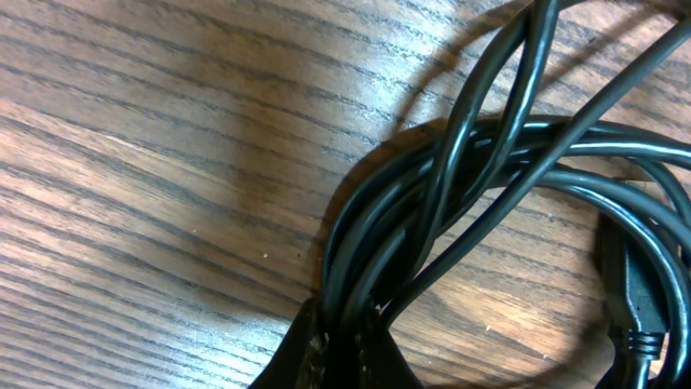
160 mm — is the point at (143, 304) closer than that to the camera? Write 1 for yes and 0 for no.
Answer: 1
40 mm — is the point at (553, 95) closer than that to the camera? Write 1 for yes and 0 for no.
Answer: 0
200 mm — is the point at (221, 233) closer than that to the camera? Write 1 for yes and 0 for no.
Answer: 1
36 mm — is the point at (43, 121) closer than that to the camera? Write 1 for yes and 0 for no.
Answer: 0
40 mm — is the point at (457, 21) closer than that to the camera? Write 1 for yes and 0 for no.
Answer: 0
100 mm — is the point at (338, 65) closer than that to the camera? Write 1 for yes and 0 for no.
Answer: 1
